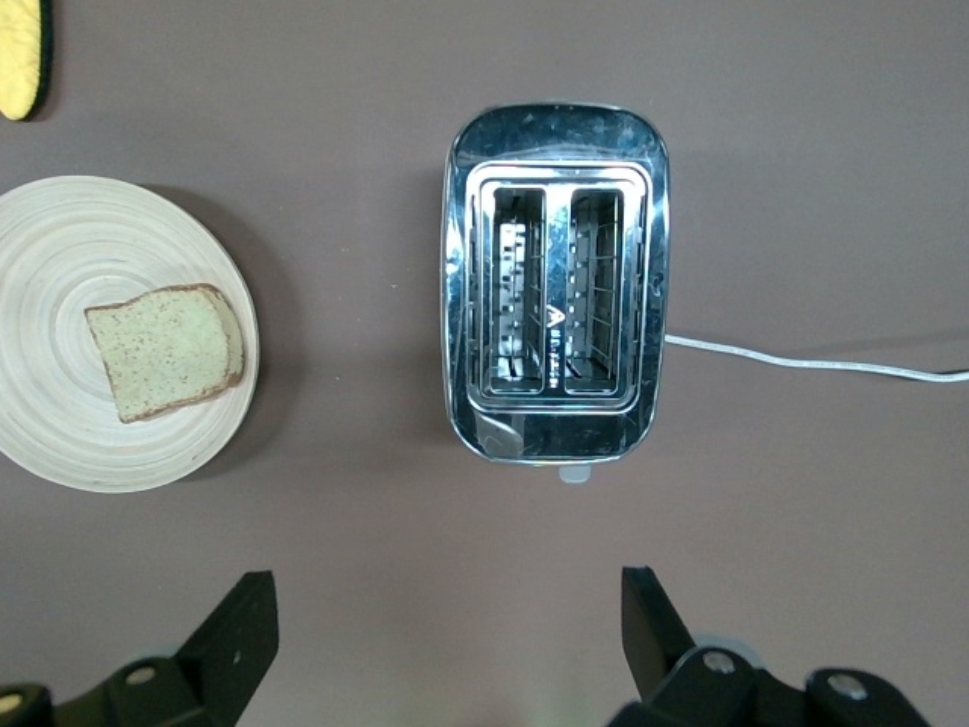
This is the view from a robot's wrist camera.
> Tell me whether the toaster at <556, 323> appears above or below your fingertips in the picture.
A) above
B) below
A)
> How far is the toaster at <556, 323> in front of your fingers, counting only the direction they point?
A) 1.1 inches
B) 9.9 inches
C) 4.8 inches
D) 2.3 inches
B)
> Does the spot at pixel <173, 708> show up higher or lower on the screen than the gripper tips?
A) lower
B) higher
A)
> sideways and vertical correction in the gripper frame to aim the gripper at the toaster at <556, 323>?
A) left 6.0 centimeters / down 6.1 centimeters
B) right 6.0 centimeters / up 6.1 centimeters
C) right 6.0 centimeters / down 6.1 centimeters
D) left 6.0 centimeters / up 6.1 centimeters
B)
